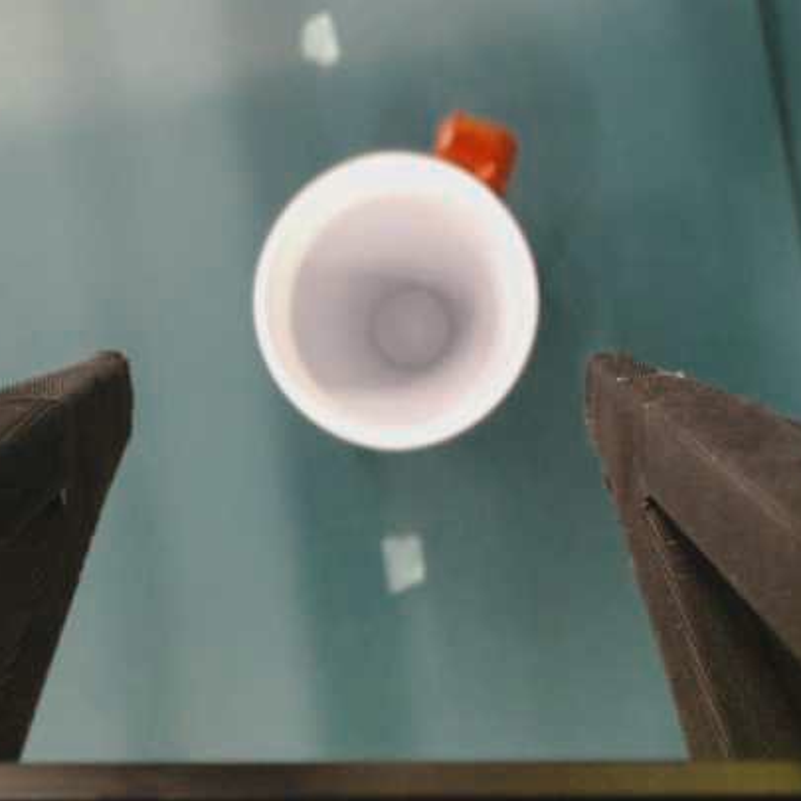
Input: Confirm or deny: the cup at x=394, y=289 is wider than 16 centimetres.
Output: No
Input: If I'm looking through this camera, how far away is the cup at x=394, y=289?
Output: Its depth is about 413 millimetres.
